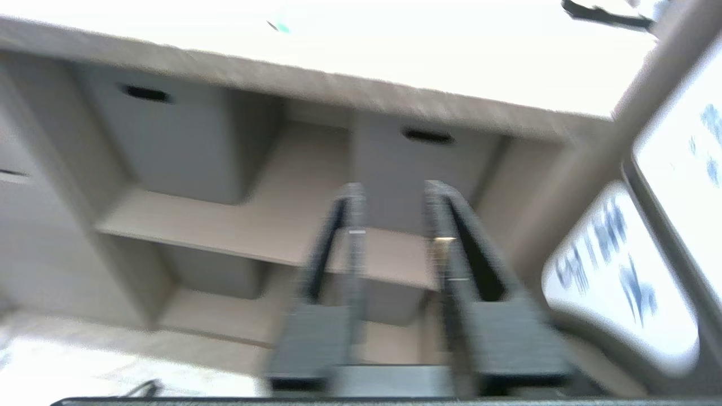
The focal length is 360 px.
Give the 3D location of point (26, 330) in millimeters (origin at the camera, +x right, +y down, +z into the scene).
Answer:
(-900, 338, 971)

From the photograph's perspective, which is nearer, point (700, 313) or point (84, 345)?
point (700, 313)

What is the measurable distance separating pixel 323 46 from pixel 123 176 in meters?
0.584

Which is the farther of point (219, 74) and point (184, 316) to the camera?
point (184, 316)

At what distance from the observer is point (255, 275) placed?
0.962 meters

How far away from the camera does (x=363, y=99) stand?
1.205 feet

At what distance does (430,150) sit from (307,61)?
0.291 m

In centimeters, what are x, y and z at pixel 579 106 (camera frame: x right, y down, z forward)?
(21.2, -9.6, 34.9)

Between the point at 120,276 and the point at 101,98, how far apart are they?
0.403 meters

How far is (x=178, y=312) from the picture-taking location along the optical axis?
1.004 metres

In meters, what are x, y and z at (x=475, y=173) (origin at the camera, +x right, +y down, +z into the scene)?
(0.192, -0.052, 0.610)

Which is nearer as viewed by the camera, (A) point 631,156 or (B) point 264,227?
(A) point 631,156

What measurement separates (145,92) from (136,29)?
0.814 feet

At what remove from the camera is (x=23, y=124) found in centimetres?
51.8

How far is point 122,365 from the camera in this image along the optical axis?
0.930 metres

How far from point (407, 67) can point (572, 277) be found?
26.1 centimetres

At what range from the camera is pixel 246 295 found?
104.0cm

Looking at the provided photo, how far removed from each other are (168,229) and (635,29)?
85.2 centimetres

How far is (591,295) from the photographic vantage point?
0.316m

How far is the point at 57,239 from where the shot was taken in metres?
0.715

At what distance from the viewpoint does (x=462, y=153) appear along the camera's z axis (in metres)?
0.581

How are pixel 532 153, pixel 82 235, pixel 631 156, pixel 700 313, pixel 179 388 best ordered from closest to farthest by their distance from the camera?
pixel 700 313 → pixel 631 156 → pixel 532 153 → pixel 82 235 → pixel 179 388

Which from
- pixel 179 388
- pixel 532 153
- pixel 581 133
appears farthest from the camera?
pixel 179 388
